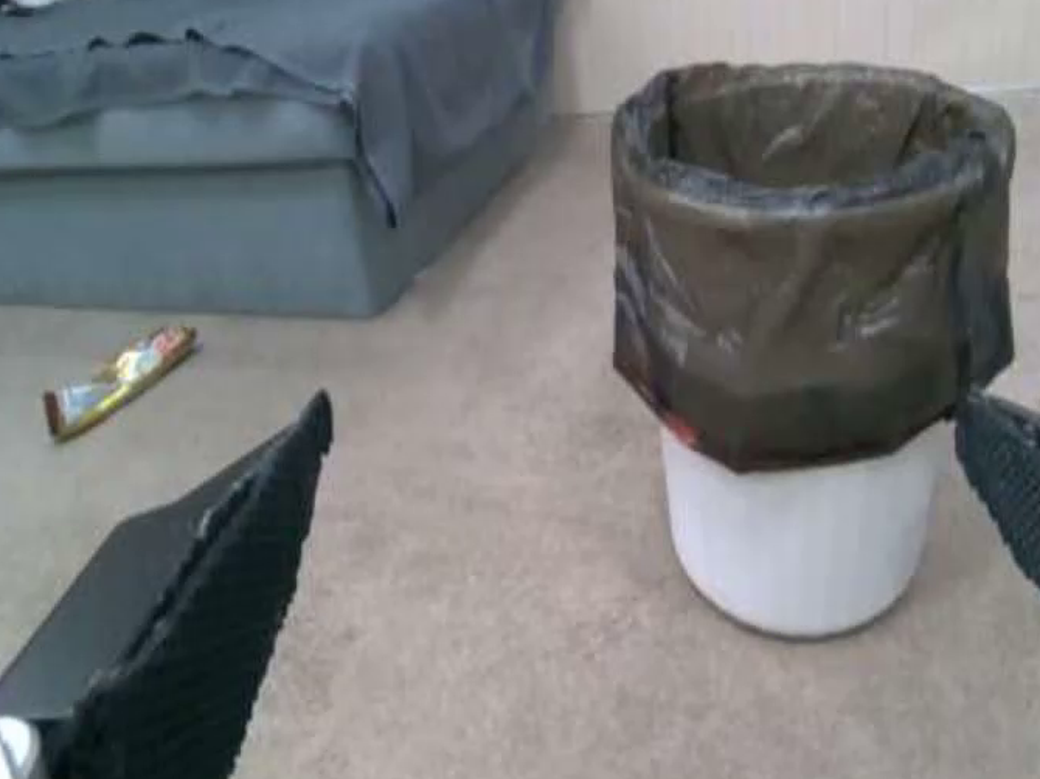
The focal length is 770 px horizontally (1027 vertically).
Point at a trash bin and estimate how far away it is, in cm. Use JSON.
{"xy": [817, 213], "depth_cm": 42.7}
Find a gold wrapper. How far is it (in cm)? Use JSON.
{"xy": [76, 407], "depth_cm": 89.9}
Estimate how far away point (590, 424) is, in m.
0.80
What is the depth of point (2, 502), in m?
0.80
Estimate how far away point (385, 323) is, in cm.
104.3
